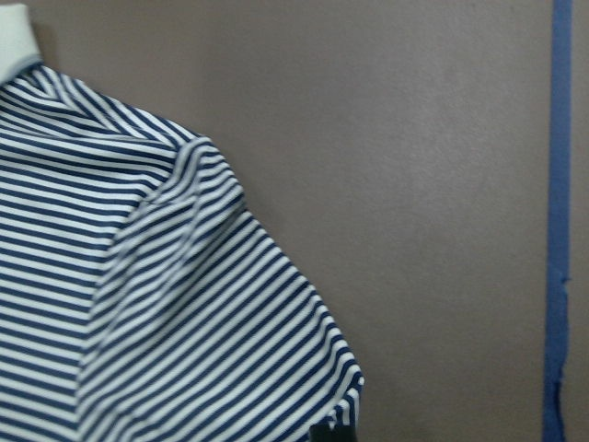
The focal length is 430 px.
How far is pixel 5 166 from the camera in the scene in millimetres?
232

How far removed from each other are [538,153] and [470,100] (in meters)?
0.043

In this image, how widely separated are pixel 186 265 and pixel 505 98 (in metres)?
0.184

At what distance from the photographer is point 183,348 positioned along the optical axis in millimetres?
198

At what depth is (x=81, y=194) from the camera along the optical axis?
0.732ft

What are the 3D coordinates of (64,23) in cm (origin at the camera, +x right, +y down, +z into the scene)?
(-14.1, -12.0, 25.9)

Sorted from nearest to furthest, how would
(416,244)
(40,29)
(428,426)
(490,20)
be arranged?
(428,426)
(416,244)
(490,20)
(40,29)

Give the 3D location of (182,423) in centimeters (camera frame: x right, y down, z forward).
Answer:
(-4.9, 8.8, 18.5)

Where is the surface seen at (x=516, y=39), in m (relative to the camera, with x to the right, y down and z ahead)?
(0.120, -0.098, 0.231)

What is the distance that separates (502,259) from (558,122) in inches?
3.09

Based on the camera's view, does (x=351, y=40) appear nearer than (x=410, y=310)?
No

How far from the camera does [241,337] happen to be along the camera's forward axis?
19.7 centimetres

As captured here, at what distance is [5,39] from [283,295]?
21.8 cm

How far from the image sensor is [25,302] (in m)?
0.206

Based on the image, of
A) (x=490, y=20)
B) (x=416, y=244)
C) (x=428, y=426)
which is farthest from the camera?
(x=490, y=20)

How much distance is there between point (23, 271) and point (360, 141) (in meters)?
0.182

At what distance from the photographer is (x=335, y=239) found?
0.208 meters

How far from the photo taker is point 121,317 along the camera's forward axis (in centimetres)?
20.2

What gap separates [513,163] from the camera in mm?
211

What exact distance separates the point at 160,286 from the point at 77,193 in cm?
7.0

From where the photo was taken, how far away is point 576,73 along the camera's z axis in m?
0.222

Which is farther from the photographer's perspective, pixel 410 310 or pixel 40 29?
pixel 40 29

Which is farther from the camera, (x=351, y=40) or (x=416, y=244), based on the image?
(x=351, y=40)
